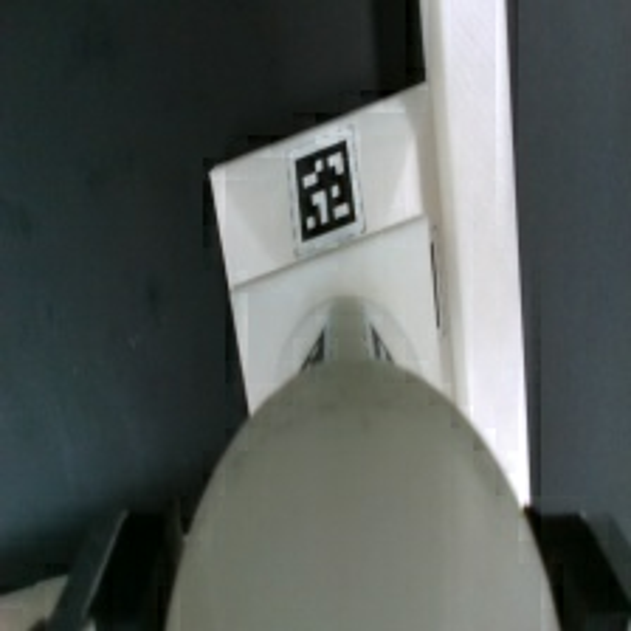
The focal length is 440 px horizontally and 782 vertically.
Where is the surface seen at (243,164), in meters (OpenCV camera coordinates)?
(-0.029, -0.032, 0.171)

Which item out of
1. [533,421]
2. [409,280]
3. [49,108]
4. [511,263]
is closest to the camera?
[409,280]

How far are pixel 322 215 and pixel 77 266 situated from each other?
108mm

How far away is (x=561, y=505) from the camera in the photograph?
20.7 centimetres

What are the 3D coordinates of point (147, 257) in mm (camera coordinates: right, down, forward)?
(-73, -13, 190)

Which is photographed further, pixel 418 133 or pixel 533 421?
pixel 533 421

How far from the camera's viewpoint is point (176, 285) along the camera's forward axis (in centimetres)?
19.2

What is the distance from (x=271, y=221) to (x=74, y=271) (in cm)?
9.1

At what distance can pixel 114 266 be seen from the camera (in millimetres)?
191

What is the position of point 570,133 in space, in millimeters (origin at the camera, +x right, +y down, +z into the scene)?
(101, -40, 180)

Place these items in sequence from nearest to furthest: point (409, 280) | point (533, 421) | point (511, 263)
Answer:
point (409, 280)
point (511, 263)
point (533, 421)

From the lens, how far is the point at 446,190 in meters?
0.160

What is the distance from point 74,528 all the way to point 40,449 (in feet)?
0.086

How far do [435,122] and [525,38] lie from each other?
0.043m

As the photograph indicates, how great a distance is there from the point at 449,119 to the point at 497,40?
20 millimetres

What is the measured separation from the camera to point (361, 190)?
0.165 meters

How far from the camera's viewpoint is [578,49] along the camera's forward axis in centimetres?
17.4

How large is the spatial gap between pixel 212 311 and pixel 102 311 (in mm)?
48

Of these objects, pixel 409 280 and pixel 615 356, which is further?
pixel 615 356

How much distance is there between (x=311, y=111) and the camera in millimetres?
179

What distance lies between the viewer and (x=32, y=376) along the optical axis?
19.9 centimetres

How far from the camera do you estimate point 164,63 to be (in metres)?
0.177

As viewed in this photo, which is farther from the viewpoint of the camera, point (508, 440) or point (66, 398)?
point (66, 398)
